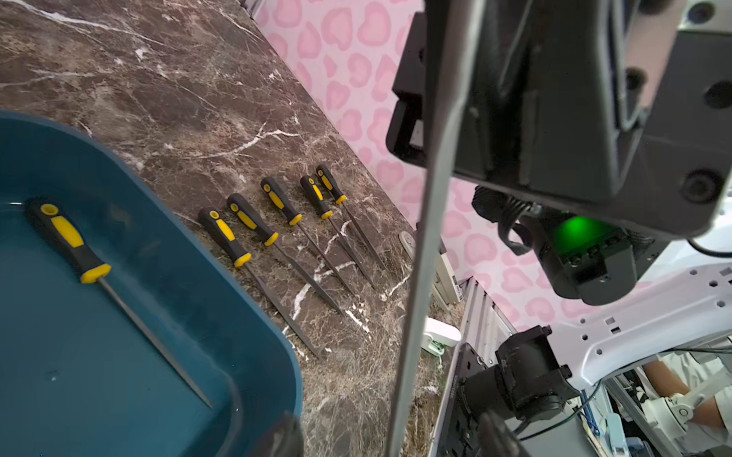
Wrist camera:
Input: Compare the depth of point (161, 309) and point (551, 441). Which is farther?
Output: point (551, 441)
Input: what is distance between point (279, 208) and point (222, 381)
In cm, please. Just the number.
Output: 20.9
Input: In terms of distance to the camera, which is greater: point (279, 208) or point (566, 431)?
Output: point (566, 431)
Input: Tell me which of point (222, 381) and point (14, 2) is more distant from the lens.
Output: point (14, 2)
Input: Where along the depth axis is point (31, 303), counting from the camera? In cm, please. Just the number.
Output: 21.3
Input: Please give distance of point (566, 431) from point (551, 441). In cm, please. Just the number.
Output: 9.0
